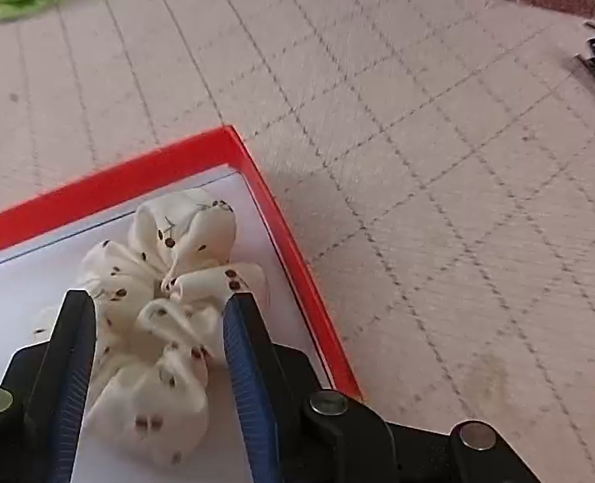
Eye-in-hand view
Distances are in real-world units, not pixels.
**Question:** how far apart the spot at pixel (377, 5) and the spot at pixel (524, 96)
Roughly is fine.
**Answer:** about 4 in

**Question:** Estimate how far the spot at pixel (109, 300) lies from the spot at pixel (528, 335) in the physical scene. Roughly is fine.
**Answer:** about 6 in

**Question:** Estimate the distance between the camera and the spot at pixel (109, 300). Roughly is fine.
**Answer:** about 6 in

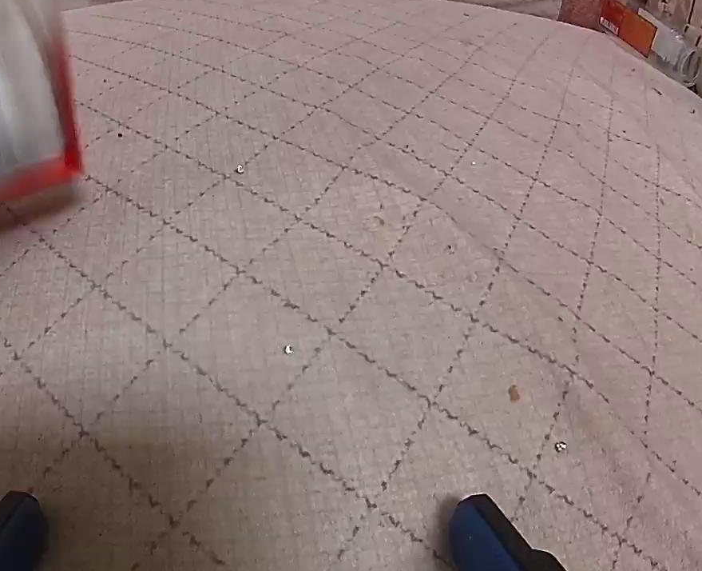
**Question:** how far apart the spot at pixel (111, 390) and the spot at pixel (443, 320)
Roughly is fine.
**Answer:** about 4 in

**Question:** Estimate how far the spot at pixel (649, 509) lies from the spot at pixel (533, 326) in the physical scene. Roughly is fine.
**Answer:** about 3 in

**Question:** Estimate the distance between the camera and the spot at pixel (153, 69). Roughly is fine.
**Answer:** about 10 in

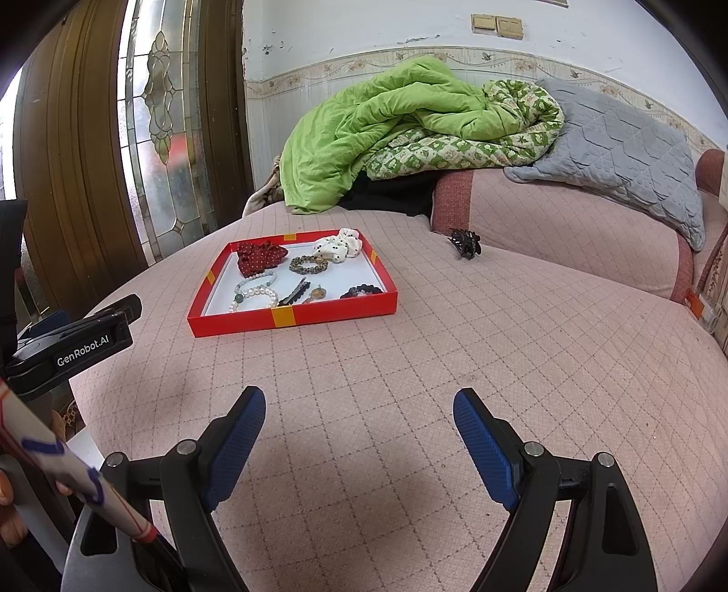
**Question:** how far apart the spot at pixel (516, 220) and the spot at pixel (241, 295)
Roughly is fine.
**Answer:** about 23 in

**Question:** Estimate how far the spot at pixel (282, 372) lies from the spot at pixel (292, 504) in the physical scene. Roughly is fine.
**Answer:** about 5 in

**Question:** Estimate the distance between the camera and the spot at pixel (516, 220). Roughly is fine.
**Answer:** about 22 in

